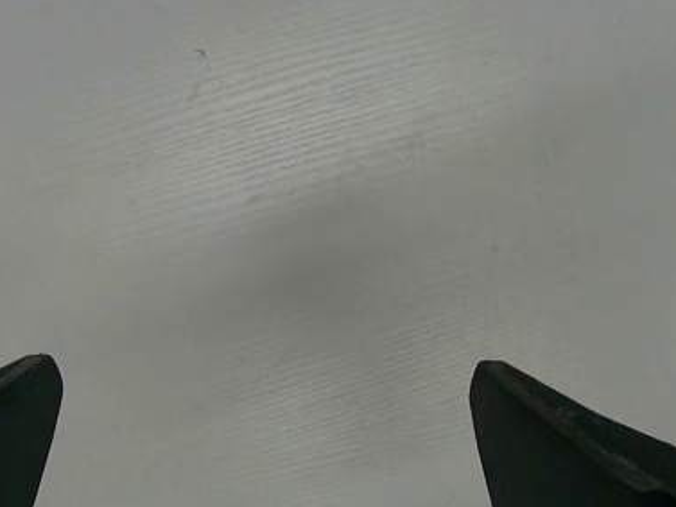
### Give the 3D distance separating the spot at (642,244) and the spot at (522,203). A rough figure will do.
6 cm

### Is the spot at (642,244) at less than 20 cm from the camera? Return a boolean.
false

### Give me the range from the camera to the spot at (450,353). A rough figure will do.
33 cm

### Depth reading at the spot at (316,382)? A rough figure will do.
33 cm

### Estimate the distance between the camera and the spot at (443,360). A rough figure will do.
33 cm

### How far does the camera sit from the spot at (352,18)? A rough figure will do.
31 cm

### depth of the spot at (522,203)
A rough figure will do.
32 cm

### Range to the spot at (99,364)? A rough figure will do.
33 cm

